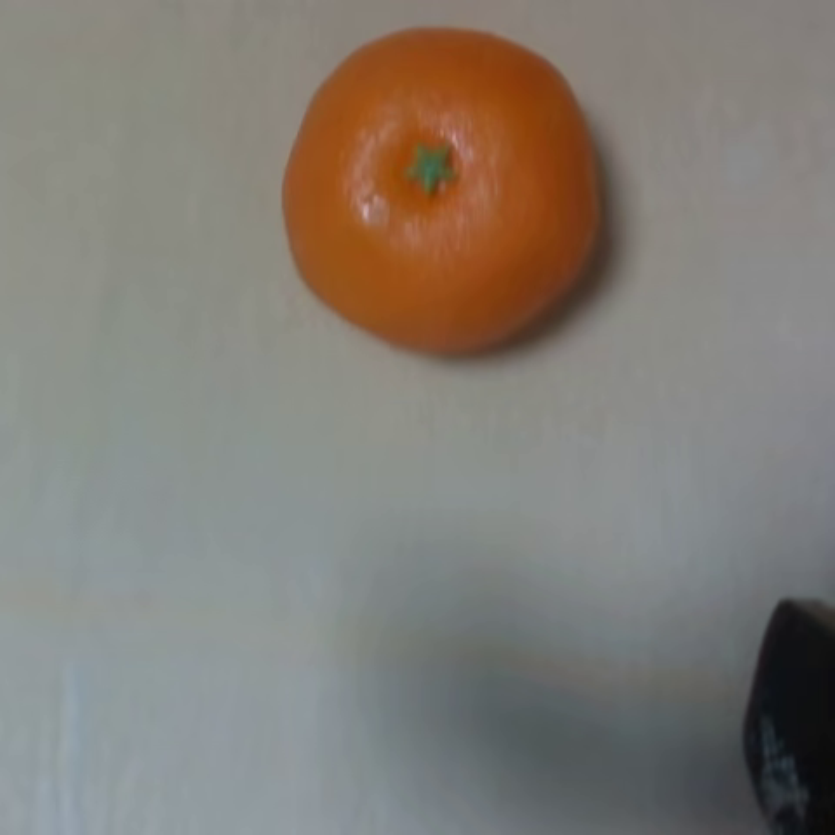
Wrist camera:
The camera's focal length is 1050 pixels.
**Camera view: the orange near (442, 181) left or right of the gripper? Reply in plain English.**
To reach the orange near (442, 181), the hand has to go right.

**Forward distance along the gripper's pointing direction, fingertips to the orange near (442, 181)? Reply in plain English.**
Counting only the direction the gripper points, the orange near (442, 181) is ahead of the jaw tips by 5.4 inches.

